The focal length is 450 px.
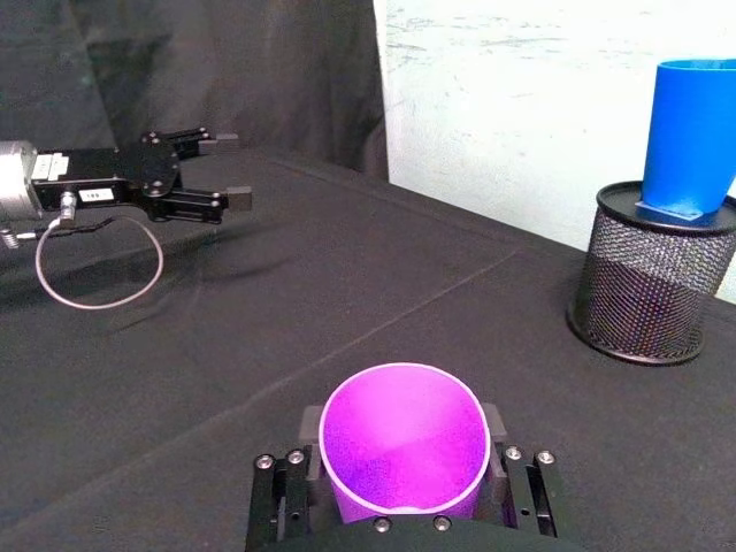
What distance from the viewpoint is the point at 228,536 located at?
212mm

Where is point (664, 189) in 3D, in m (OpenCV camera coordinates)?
(0.183, -0.054, 0.276)

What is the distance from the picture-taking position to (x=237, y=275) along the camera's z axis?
42.8cm

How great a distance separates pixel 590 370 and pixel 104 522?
29.2cm

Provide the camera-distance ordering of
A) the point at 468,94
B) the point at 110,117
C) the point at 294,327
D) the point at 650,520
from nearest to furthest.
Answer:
the point at 650,520, the point at 294,327, the point at 110,117, the point at 468,94

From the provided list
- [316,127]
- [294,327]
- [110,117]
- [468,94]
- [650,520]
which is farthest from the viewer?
[316,127]

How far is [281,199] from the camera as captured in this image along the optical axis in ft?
1.976

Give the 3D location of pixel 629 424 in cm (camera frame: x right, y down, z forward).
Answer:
(14.9, 8.4, 25.5)

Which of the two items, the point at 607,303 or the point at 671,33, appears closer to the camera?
the point at 607,303

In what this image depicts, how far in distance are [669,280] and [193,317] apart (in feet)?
1.113

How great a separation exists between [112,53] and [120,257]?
1.287ft

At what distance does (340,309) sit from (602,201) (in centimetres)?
20.5

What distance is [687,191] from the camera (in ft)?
0.881

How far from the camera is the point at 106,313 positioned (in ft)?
1.248

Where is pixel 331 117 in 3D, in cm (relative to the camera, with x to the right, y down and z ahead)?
(-7.1, -32.0, 90.8)

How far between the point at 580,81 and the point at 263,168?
48.9 cm

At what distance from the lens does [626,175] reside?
63.4 centimetres

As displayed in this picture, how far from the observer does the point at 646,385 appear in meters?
0.280

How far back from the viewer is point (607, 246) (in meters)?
0.286

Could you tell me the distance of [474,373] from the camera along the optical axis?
0.980 feet

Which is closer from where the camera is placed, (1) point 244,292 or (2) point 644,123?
(1) point 244,292

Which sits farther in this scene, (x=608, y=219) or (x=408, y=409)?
(x=608, y=219)

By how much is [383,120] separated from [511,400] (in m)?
0.852
